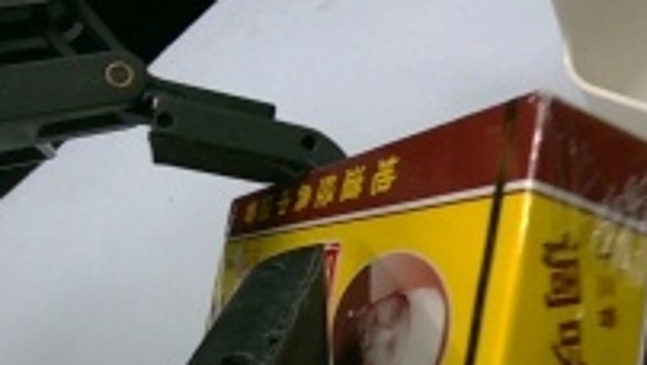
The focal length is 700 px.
Which of these is closer to the viewer: pixel (30, 206) or pixel (110, 97)? pixel (110, 97)
Check whether pixel (514, 305) lies at a greater depth than pixel (139, 270). No
does pixel (254, 321) sit closer to the lens than pixel (24, 20) does Yes
Under 0.7 meters from the camera, pixel (347, 84)? Yes
If I drew a straight line from pixel (347, 84) to pixel (110, 97), how long would it be in m? 0.300
